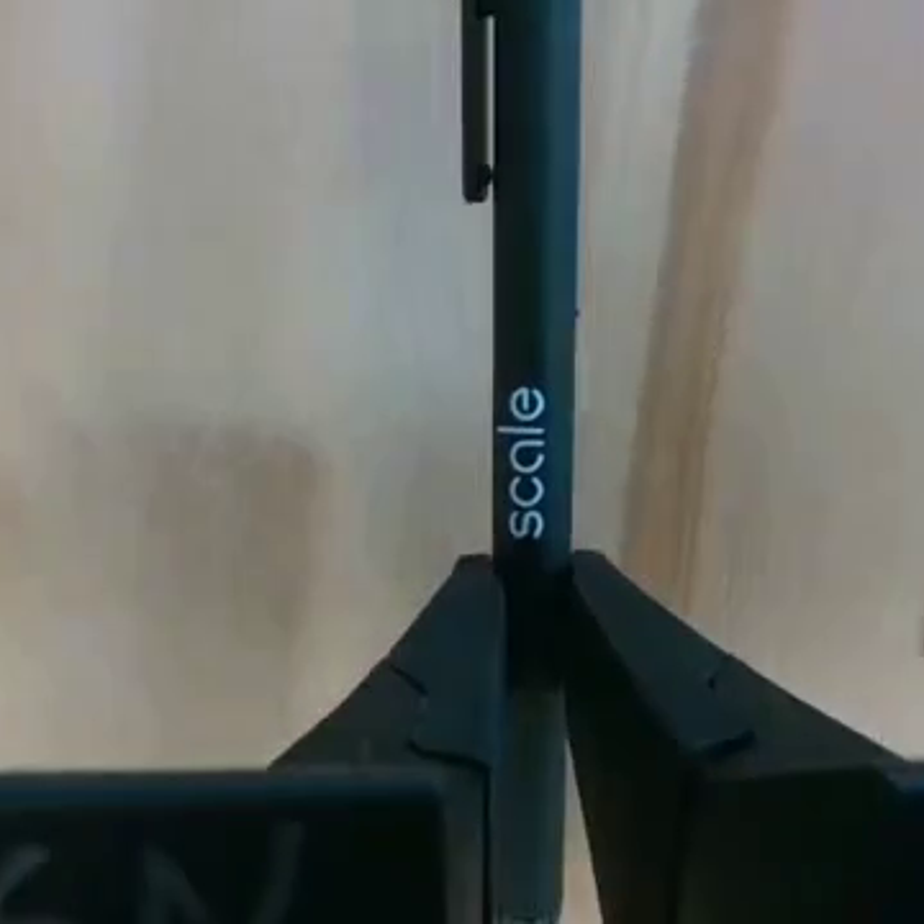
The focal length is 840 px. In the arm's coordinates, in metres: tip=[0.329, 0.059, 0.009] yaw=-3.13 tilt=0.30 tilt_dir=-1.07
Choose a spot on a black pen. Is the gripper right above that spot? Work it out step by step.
Black pen: at (527, 306)
Spot straight below the gripper: (557, 583)
Gap right in the image ≈ -0.003 m
Gap up in the image ≈ 0.038 m
Image right, in the arm's axes = (cos(yaw), sin(yaw)) = (cos(-3.13), sin(-3.13)) = (-1.000, -0.012)
Image up, in the arm's axes = (-sin(yaw), cos(yaw)) = (0.012, -1.000)
Move = gap right * image right + gap up * image up = -0.003 * (-1.000, -0.012) + 0.038 * (0.012, -1.000) = (0.003, -0.038) m
Goal = tip + move = (0.329, 0.059) + (0.003, -0.038) = (0.332, 0.021) m
Length of the move = sqrt(0.003^2 + (-0.038)^2) = 0.038 m
Lined up (within 0.02 m)? 0.038 >= 0.02, so no
